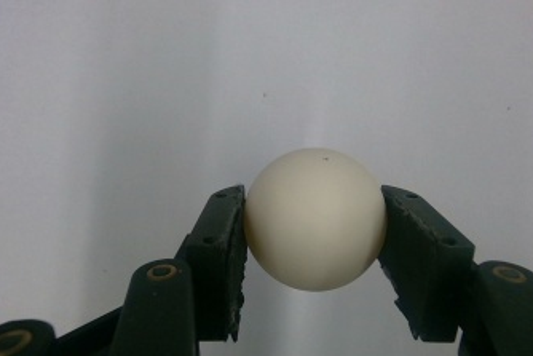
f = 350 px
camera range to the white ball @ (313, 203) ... 7.8 cm.
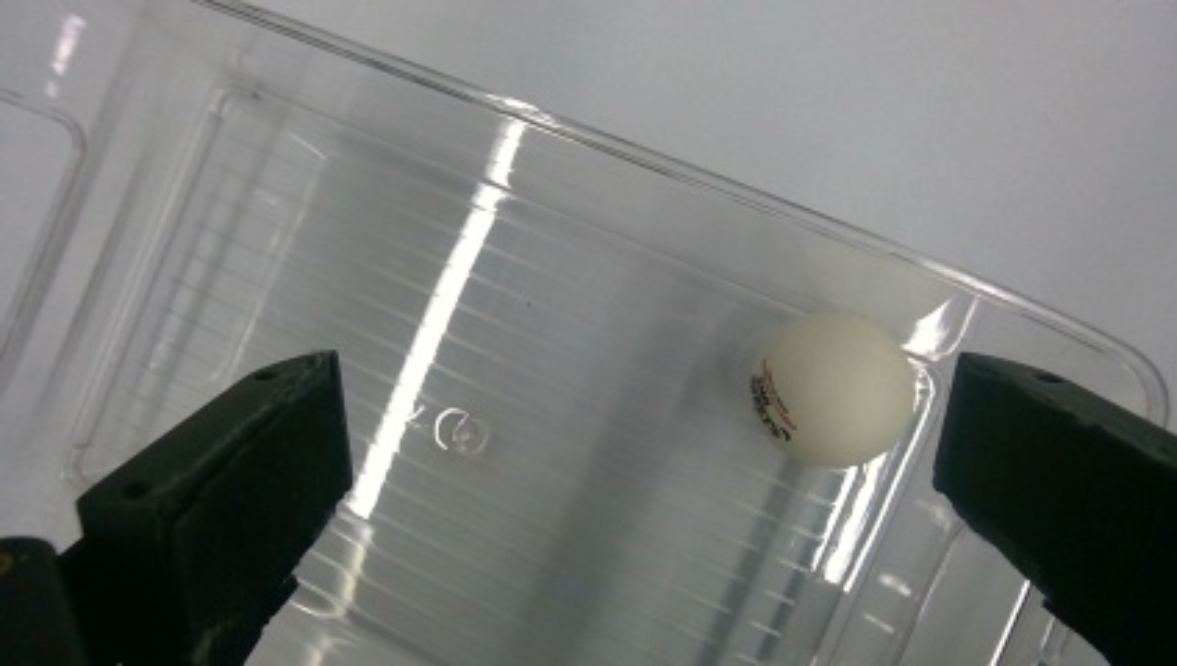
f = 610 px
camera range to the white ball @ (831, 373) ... 14.4 cm.
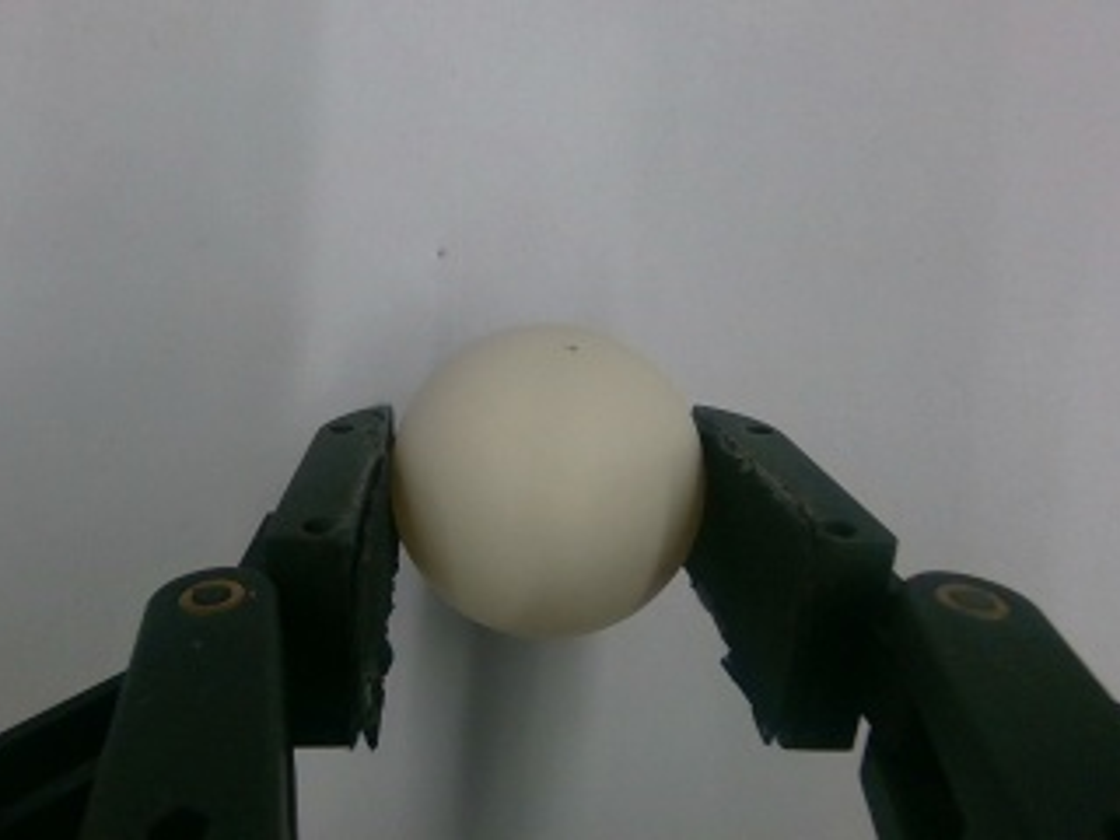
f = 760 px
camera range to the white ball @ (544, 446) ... 7.7 cm.
